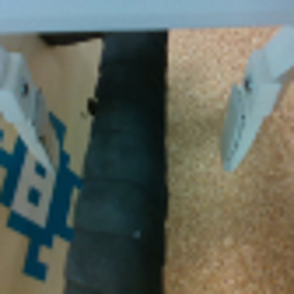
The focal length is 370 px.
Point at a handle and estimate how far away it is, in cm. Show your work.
Position in the image: (124, 166)
Endpoints: (86, 161), (163, 164)
Size in the image = √((163 − 86)² + (164 − 161)²) = 77 px
Physical size ≈ 2.7 cm
Distance from the camera = focal length × physical size / size in the image = 370 × 2.7 / 77 = 13.0 cm
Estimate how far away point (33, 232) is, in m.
0.183
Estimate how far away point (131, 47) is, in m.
0.155
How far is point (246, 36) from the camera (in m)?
0.354
